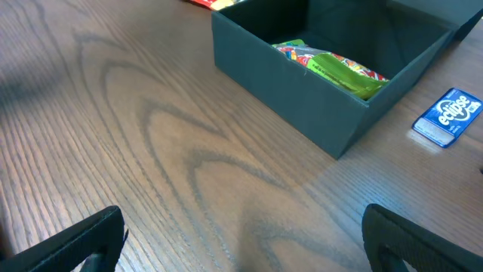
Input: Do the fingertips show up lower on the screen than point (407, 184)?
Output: Yes
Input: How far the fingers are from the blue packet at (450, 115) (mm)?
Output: About 288 mm
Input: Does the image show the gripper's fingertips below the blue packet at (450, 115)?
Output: Yes
